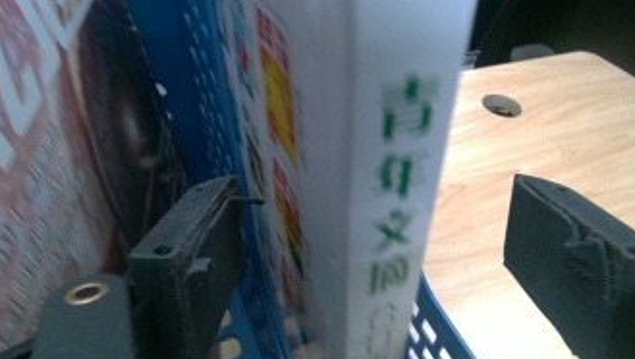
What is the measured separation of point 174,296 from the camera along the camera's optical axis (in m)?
0.068

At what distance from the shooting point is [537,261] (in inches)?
3.40

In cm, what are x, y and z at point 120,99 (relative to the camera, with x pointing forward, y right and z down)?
(17.7, -8.2, -3.3)

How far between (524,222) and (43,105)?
12.5cm

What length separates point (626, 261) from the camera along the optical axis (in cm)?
6.4

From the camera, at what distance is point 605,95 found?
546 mm

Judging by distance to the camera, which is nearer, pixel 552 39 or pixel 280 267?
pixel 280 267

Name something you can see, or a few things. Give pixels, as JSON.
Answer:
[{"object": "blue divider", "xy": [213, 64]}]

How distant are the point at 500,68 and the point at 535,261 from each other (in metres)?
0.567

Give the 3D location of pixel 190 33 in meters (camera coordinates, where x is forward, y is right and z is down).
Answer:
(0.215, -0.065, -0.074)

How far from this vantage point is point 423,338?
0.773ft

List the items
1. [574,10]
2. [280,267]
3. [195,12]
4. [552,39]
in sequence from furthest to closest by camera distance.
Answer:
[552,39] → [574,10] → [195,12] → [280,267]

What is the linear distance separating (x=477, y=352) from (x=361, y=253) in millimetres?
266

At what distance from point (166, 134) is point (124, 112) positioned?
0.070 m

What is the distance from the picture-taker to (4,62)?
10.1 centimetres

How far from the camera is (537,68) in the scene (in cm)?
59.0

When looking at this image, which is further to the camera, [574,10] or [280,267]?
[574,10]

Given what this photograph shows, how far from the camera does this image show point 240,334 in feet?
0.923
